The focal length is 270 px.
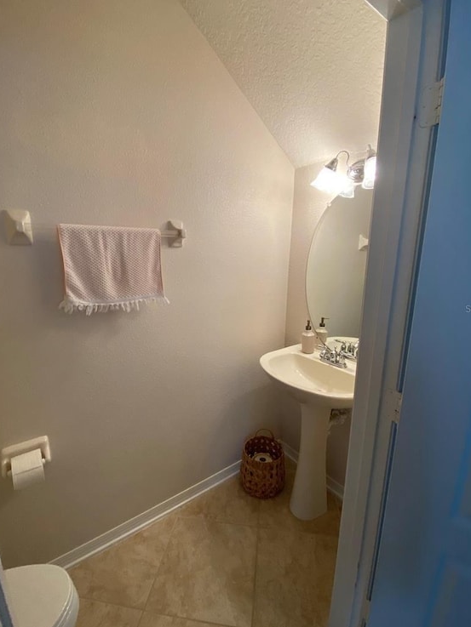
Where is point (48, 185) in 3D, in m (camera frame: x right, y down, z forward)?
(-0.68, -0.47, 0.99)

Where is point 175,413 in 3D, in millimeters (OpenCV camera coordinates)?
(-320, 533, 1484)

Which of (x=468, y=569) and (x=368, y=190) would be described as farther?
(x=368, y=190)

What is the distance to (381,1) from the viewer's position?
0.60 metres

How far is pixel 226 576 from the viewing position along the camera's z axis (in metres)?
1.27

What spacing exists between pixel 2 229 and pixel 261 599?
69.7 inches

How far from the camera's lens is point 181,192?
127cm

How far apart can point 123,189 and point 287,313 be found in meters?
1.20

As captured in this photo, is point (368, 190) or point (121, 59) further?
point (368, 190)

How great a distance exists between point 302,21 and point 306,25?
2 cm

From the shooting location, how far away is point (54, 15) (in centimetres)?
92

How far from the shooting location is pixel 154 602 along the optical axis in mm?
1169

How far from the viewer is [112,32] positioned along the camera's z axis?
3.35 ft

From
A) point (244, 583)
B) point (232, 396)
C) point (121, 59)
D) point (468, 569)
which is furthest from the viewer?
point (232, 396)

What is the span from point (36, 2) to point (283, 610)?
7.94ft

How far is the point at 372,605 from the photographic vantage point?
745mm

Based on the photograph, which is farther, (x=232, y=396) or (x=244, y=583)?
(x=232, y=396)

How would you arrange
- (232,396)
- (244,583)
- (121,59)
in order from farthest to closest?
(232,396) → (244,583) → (121,59)

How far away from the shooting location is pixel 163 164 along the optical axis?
3.97 feet

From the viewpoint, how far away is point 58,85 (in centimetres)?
96

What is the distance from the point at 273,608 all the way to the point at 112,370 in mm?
1201

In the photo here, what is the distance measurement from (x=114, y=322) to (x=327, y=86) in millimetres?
1378

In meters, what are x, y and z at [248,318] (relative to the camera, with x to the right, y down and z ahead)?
(0.08, 0.03, 1.67)
